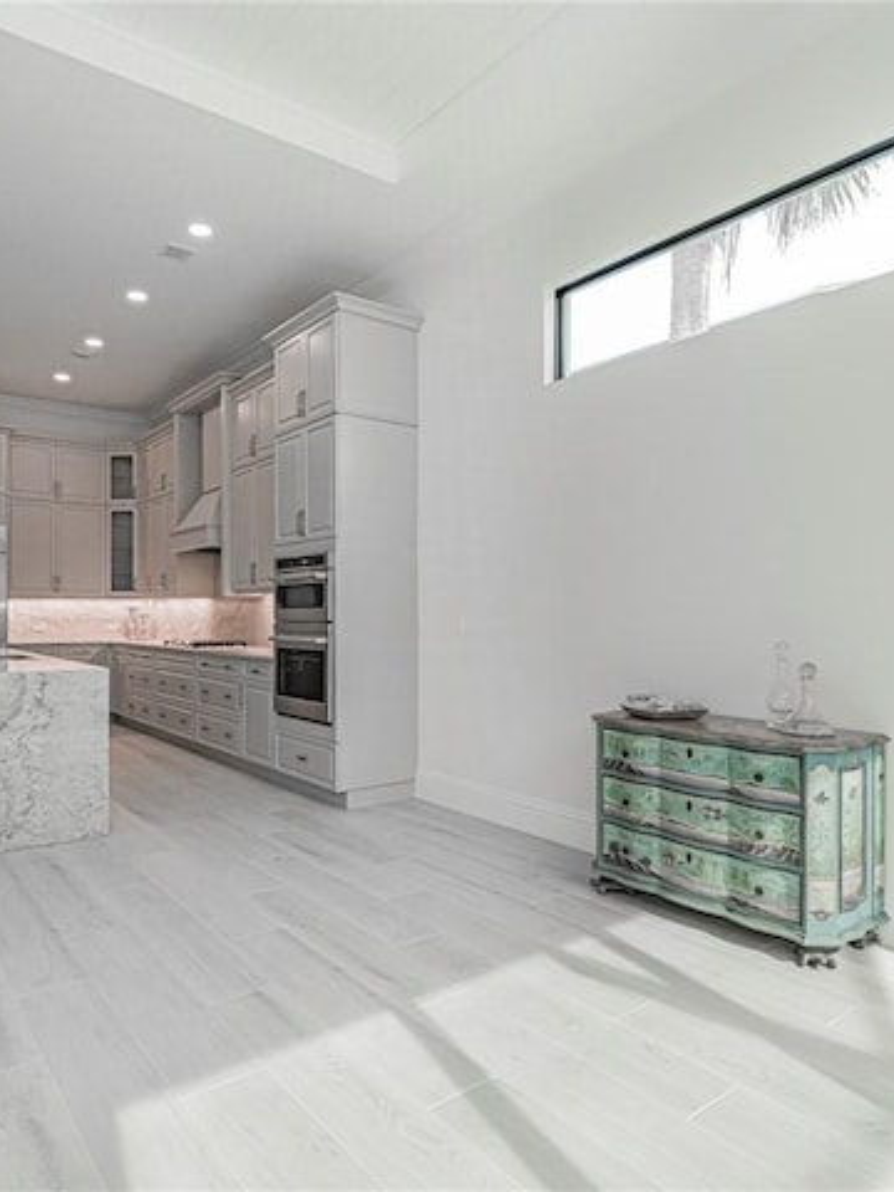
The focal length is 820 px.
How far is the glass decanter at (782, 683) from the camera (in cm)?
276.6
